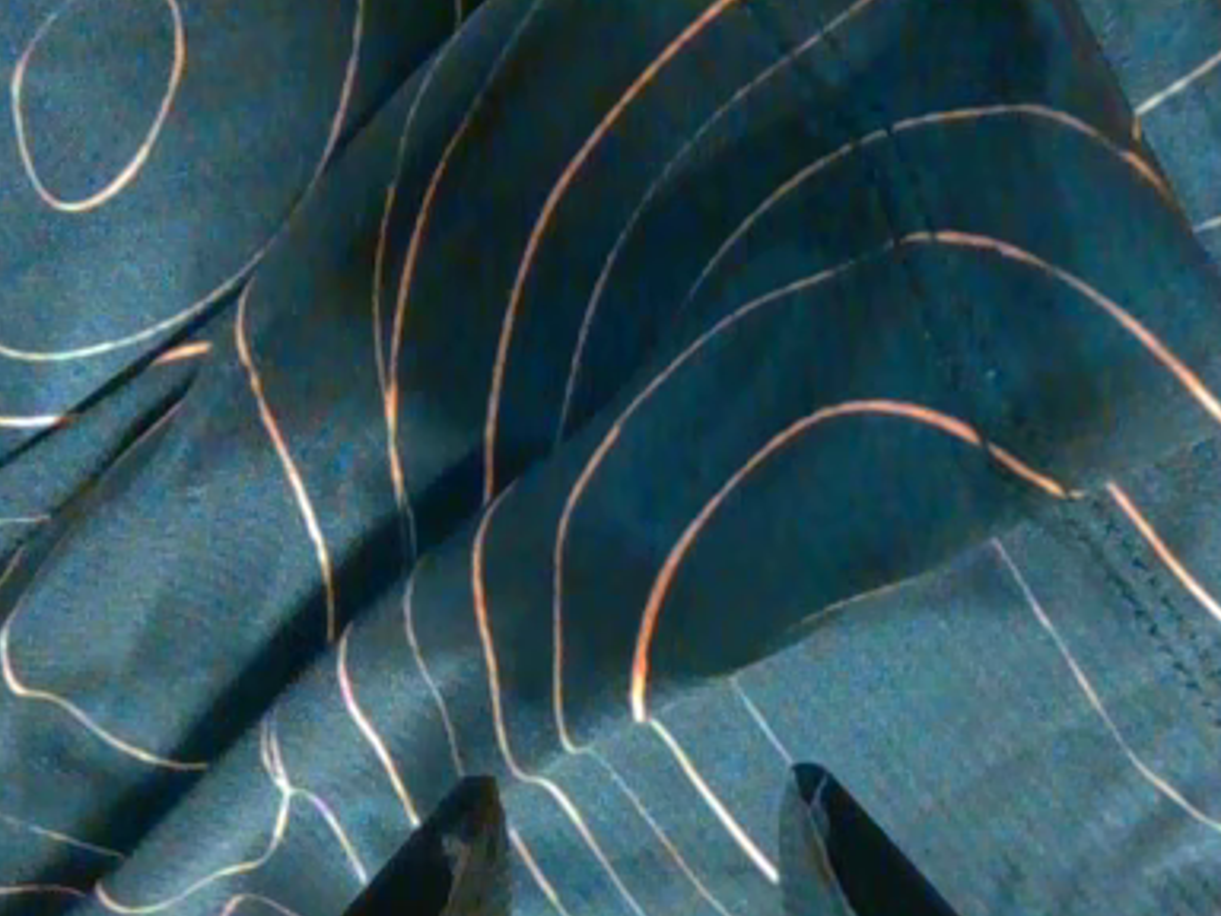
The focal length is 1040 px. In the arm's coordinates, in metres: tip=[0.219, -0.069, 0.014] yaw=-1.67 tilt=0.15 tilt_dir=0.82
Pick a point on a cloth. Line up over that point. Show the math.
Cloth: at (599, 354)
Going straight down, the gripper lands at: (665, 688)
Offset right in the picture ≈ -0.007 m
Offset up in the picture ≈ 0.041 m
Picture right, in the arm's axes = (cos(yaw), sin(yaw)) = (cos(-1.67), sin(-1.67)) = (-0.099, -0.995)
Picture up, in the arm's axes = (-sin(yaw), cos(yaw)) = (0.995, -0.099)
Move = offset right · picture right + offset up · picture up = -0.007 · (-0.099, -0.995) + 0.041 · (0.995, -0.099) = (0.041, 0.003) m
Target = tip + move = (0.219, -0.069) + (0.041, 0.003) = (0.260, -0.066) m
Length of the move = √(0.041² + 0.003²) = 0.041 m
Lined up to begin with (within 0.02 m)? 0.041 ≥ 0.02, so no
